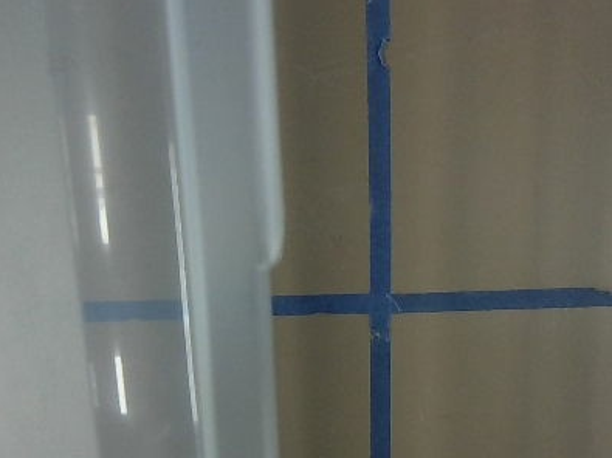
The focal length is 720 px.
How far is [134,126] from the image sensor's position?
313 mm

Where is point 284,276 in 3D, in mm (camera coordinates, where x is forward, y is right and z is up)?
(329, -10, -22)

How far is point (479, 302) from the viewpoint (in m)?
0.33

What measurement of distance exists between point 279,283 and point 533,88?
0.14 m

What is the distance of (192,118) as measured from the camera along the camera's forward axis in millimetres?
311

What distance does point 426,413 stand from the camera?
346 mm

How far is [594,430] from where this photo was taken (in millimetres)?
347

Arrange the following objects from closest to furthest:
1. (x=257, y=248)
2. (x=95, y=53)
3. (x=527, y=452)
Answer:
(x=95, y=53), (x=257, y=248), (x=527, y=452)

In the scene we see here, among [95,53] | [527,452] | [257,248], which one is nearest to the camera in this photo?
[95,53]

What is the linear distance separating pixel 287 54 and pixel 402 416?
178 mm

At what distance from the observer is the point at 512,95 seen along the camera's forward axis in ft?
1.00

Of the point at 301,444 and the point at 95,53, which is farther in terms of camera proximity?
the point at 301,444

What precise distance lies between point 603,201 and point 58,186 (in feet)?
0.79

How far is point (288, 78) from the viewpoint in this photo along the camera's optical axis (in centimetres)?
30.6

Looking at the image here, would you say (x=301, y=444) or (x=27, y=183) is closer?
(x=27, y=183)

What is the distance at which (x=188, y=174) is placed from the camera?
0.32m

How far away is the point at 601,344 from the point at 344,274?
130 millimetres

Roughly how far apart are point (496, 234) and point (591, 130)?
2.42 inches

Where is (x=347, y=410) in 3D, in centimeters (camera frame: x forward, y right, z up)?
(34.6, 2.0, -8.8)

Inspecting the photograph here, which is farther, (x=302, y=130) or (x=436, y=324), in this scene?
(x=436, y=324)

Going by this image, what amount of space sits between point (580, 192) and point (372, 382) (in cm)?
13.2

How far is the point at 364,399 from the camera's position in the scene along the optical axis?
345mm

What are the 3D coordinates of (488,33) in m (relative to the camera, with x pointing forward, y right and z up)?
(0.299, 0.077, 0.082)
